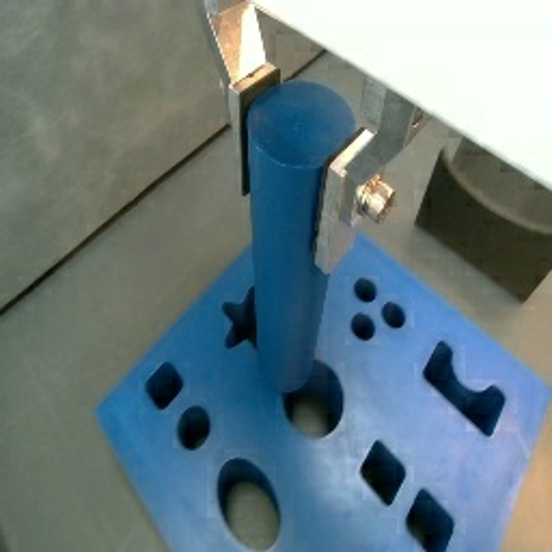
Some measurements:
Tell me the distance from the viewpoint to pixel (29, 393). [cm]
29.1 centimetres
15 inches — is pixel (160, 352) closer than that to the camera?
yes
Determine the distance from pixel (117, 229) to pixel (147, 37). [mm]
173 millimetres
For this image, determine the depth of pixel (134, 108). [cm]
38.7 centimetres
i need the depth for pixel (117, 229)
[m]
0.377 metres
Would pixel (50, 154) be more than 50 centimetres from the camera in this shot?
no
